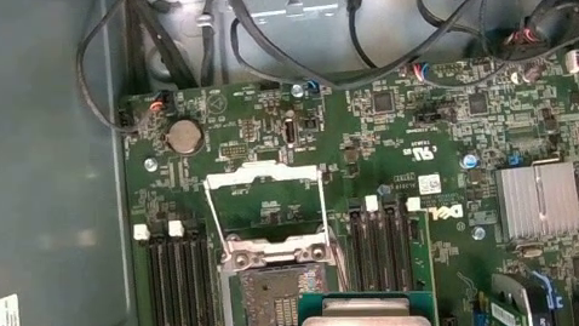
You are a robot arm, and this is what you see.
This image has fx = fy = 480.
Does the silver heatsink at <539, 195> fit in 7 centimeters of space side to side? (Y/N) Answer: Y
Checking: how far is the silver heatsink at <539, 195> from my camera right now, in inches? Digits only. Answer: 11.2
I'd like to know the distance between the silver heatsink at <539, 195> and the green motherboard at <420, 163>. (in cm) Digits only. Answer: 7.2
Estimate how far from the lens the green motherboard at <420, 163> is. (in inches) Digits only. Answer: 11.6
